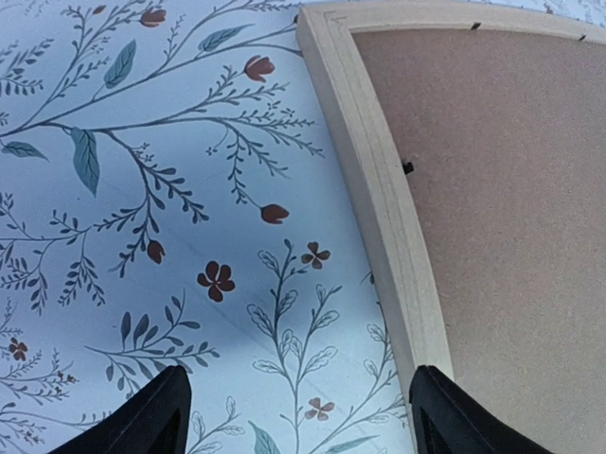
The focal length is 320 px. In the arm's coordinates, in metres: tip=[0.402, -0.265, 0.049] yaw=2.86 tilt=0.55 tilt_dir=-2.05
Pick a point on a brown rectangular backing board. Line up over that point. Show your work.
Brown rectangular backing board: pixel (495, 113)
Going straight down, the gripper lands at: (289, 346)
Error right in the picture ≈ 0.105 m
Error up in the picture ≈ 0.113 m
Picture right, in the arm's axes = (cos(yaw), sin(yaw)) = (cos(2.86), sin(2.86)) = (-0.961, 0.278)
Picture up, in the arm's axes = (-sin(yaw), cos(yaw)) = (-0.278, -0.961)
Move = error right × picture right + error up × picture up = 0.105 × (-0.961, 0.278) + 0.113 × (-0.278, -0.961) = (-0.132, -0.079) m
Goal = tip + move = (0.402, -0.265) + (-0.132, -0.079) = (0.270, -0.344) m
Distance to move = √((-0.132)² + (-0.079)²) = 0.154 m
Lined up before moving (within 0.02 m)? 0.154 ≥ 0.02, so no
